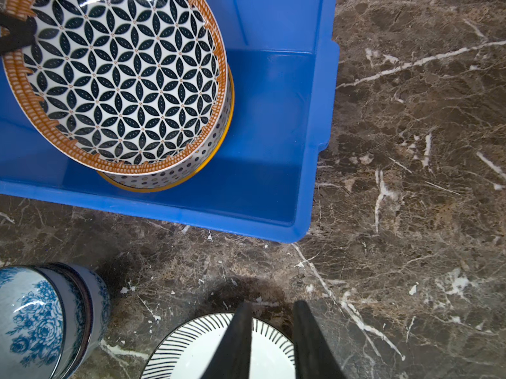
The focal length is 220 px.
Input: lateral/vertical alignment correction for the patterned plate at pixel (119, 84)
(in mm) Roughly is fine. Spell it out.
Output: one hundred fifty-six millimetres left, seventy-eight millimetres up
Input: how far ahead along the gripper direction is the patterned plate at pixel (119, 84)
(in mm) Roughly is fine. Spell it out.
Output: one hundred eighty-seven millimetres
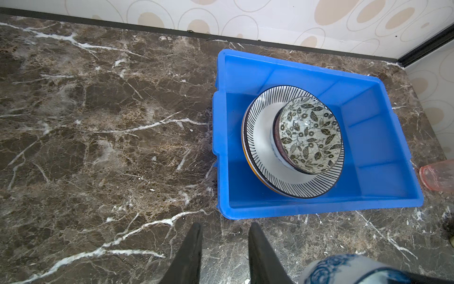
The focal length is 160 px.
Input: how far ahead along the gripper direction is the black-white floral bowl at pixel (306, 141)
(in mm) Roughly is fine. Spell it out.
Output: two hundred two millimetres
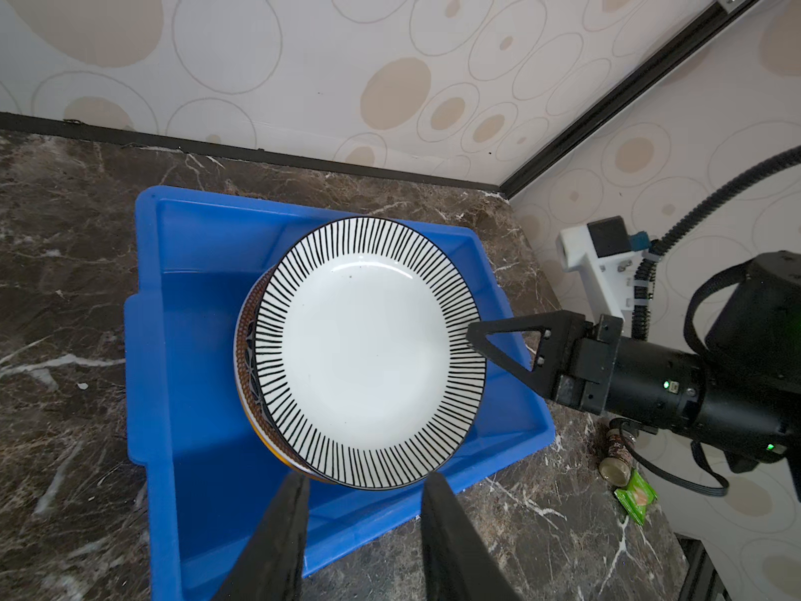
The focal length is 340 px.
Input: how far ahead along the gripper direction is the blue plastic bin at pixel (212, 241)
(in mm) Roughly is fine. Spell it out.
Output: two hundred sixteen millimetres
